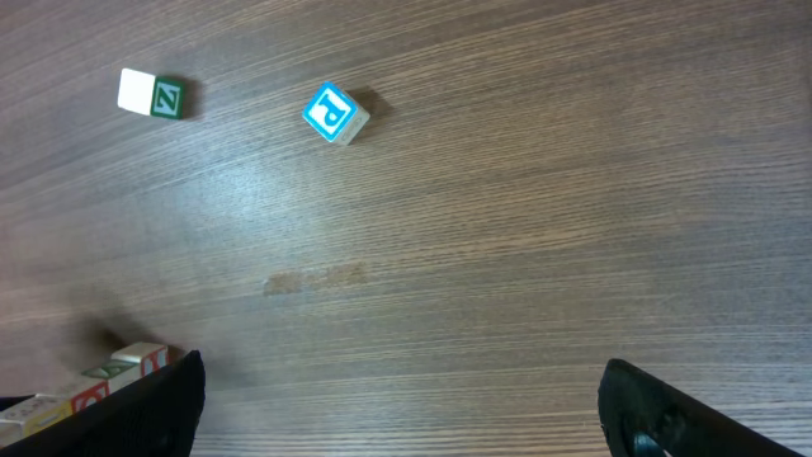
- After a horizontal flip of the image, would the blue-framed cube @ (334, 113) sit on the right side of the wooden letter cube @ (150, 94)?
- No.
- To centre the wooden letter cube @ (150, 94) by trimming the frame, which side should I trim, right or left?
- Right.
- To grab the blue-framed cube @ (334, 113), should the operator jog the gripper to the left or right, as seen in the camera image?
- Left.
